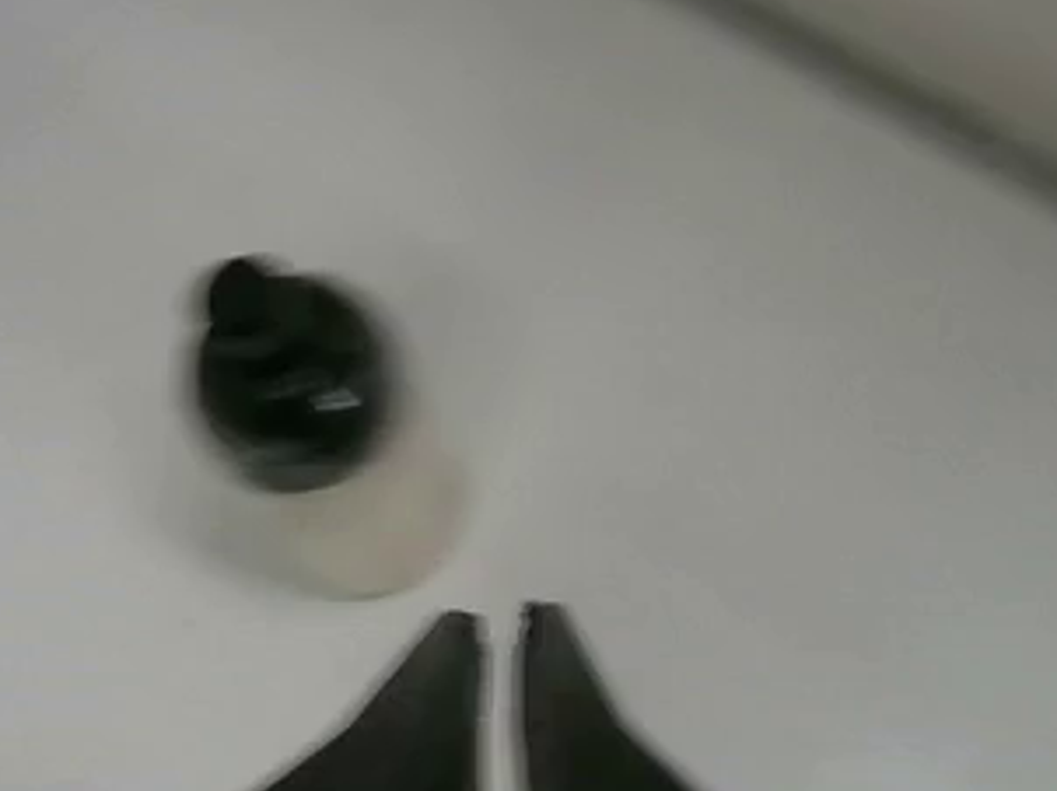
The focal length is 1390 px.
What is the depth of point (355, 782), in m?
0.10
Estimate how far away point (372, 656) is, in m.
0.44
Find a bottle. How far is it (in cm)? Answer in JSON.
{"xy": [309, 404], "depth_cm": 34.9}
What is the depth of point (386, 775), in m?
0.10
